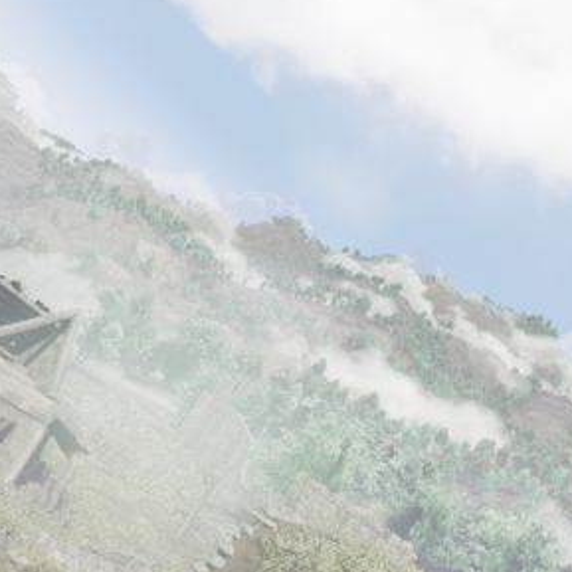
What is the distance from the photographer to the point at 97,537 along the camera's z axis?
25.3 metres

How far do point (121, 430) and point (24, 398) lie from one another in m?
35.8

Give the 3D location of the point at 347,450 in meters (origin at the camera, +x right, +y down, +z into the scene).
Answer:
(4.41, 11.27, 45.01)

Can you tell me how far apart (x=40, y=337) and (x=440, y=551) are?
1530 inches

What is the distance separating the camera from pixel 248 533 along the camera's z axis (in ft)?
39.9

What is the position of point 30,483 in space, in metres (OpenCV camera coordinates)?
(-9.97, 7.67, 26.05)

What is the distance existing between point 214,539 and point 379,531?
9.98 m

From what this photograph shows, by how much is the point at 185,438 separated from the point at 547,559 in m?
35.5

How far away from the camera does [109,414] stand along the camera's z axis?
5823 cm

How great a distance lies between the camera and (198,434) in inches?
2583

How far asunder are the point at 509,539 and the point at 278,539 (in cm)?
4906

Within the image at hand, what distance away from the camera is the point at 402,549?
27297 mm

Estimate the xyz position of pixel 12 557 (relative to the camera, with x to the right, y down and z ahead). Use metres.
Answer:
(-5.08, 5.02, 12.52)

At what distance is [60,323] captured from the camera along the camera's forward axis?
28.9m

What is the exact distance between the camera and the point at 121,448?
41968mm

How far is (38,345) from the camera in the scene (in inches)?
1160

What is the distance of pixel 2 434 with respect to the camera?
1015 inches
